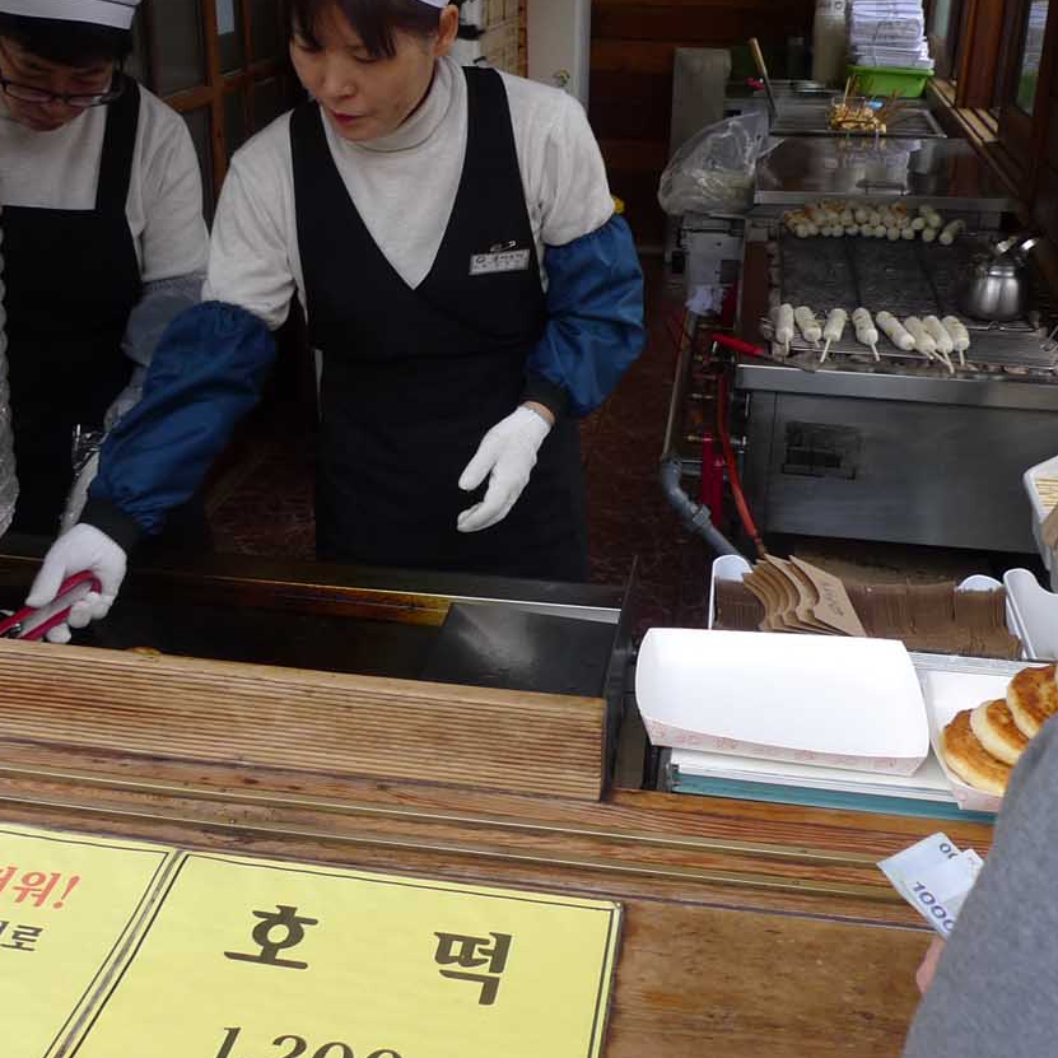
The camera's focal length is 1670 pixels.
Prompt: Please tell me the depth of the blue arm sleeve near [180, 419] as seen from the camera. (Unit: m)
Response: 1.82 m.

